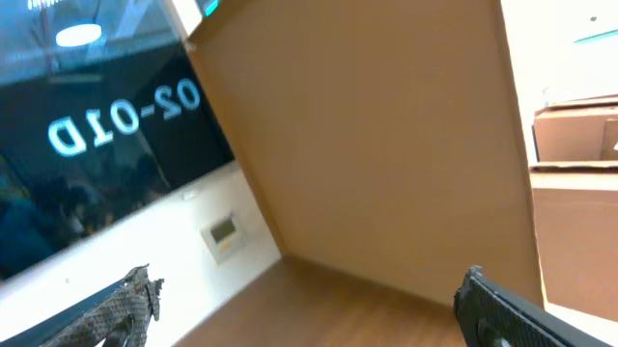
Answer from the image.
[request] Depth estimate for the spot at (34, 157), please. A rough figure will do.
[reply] 78 centimetres
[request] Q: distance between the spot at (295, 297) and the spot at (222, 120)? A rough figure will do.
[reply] 62 centimetres
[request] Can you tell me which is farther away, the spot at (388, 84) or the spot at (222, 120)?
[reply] the spot at (222, 120)
